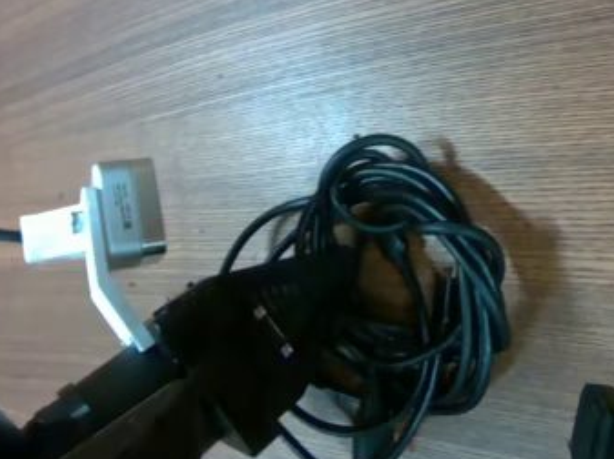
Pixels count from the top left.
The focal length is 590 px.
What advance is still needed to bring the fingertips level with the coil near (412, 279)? about 17.3 centimeters
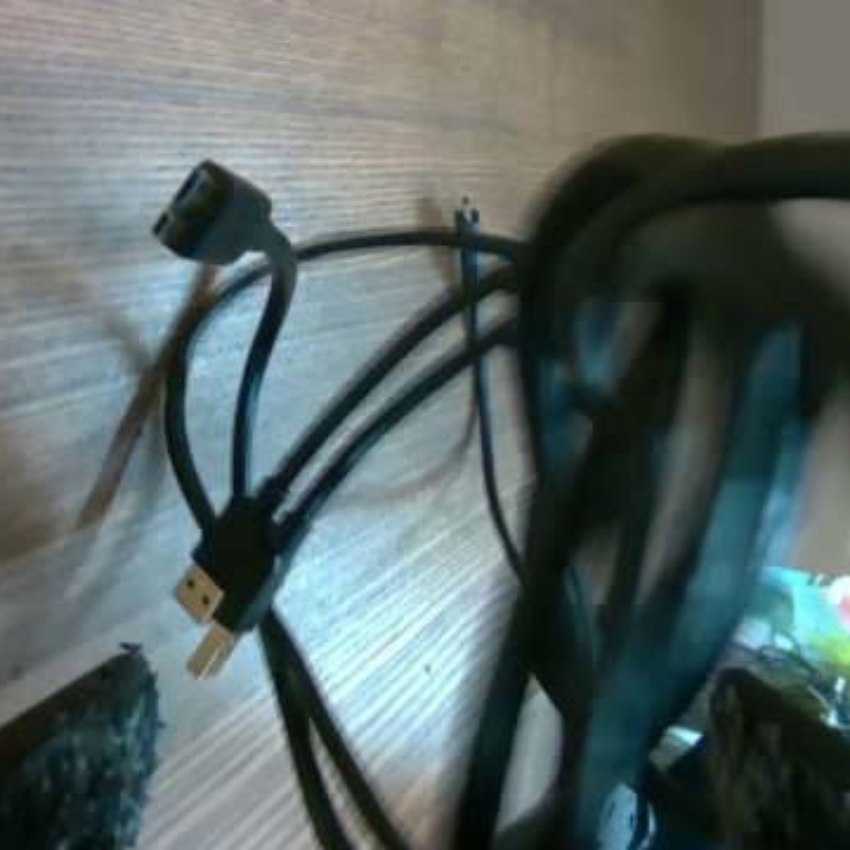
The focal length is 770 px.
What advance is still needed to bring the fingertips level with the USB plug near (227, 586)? about 6.8 centimeters
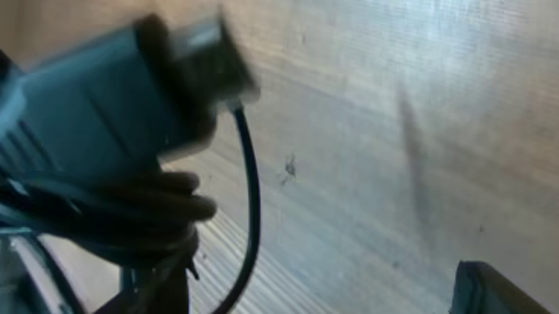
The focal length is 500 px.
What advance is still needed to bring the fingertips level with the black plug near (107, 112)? about 2.9 centimeters
